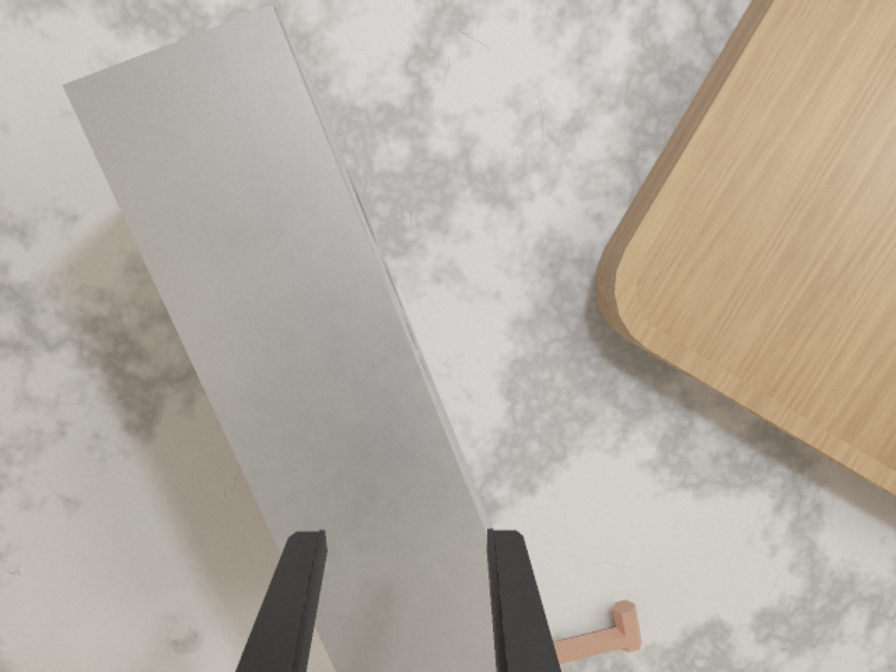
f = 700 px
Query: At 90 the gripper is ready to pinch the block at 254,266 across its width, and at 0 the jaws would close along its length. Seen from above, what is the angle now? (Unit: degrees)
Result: about 69°
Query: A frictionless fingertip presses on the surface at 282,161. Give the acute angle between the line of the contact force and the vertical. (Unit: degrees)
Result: about 0°
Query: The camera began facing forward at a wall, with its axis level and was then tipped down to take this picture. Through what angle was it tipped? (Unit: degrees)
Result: about 80°
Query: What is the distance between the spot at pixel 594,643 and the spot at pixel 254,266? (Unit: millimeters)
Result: about 206mm
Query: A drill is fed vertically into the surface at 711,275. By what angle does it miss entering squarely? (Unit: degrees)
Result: about 0°
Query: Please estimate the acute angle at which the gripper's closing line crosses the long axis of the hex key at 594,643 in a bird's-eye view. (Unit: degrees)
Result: about 12°
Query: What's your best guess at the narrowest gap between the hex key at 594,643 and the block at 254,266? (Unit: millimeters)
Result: about 52mm
